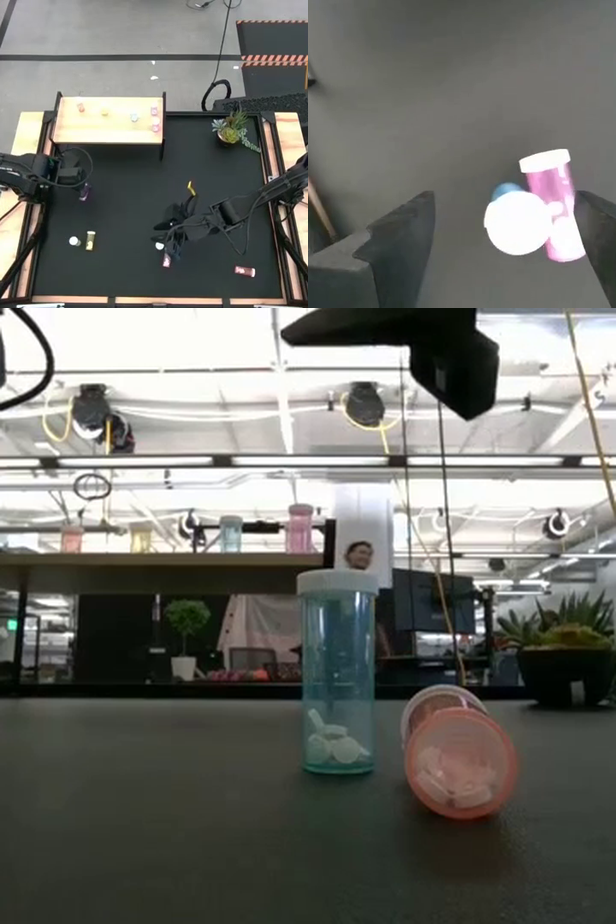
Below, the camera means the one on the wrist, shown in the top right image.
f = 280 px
| distance from camera to the white cap @ <517, 223> | 12 cm. |
